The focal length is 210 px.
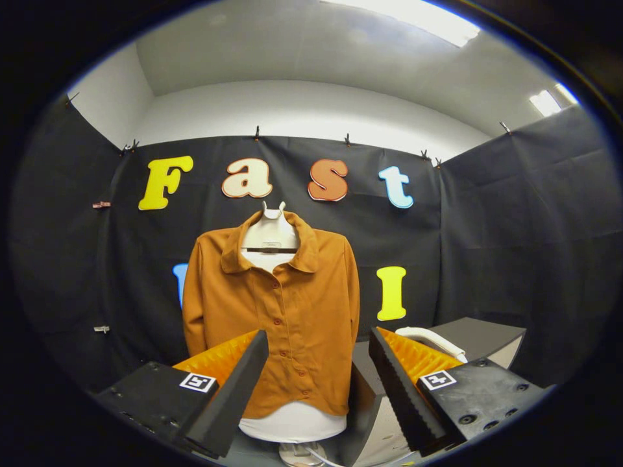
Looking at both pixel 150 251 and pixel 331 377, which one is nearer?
pixel 331 377

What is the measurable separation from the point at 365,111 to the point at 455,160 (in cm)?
96.0

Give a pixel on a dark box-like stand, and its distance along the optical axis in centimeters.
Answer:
[477,338], 43.8 centimeters

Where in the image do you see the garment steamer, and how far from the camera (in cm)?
(435, 340), 43.7 cm

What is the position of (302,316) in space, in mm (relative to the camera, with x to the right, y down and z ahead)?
(-22, 221, 458)

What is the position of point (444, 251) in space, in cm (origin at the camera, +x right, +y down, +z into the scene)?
(80.5, 12.1, 110.2)

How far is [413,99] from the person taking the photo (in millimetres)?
1807

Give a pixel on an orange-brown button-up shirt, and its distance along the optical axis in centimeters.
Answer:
(272,317), 44.3 centimeters

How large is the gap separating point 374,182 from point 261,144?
65.3 centimetres

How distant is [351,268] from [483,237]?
0.93m

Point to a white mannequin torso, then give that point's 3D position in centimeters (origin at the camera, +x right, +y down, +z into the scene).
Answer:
(270, 239), at (-9.8, 1.5, 50.6)

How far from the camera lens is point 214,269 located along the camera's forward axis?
0.45 meters

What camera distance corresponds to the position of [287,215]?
22.04 inches

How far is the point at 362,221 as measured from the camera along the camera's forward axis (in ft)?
3.46

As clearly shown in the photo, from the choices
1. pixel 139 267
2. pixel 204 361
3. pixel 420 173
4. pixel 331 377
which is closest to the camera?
pixel 204 361

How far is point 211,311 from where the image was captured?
1.338 feet

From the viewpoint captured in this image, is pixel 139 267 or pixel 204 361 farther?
pixel 139 267

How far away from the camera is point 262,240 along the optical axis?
49.9cm

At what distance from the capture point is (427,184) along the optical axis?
1186 millimetres

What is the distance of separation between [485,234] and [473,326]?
0.65m

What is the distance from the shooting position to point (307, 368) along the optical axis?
41.0cm
